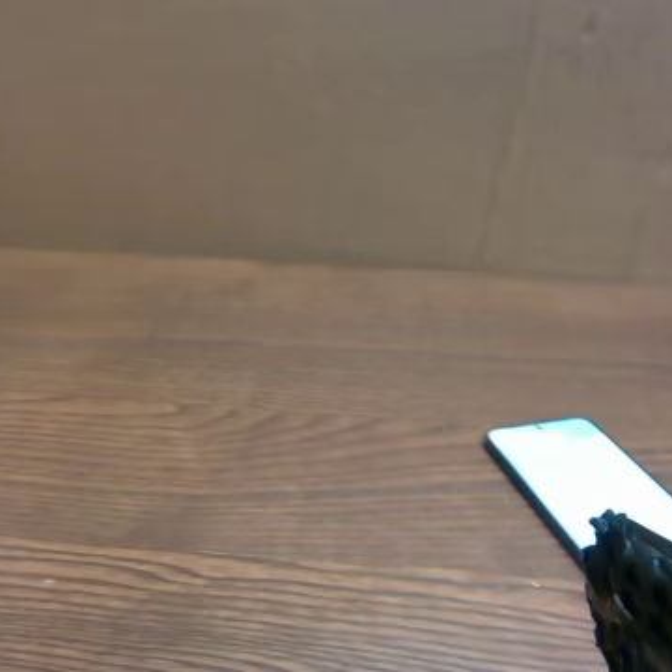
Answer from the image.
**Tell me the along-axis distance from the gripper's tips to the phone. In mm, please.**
202mm

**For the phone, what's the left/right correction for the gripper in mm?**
right: 176mm

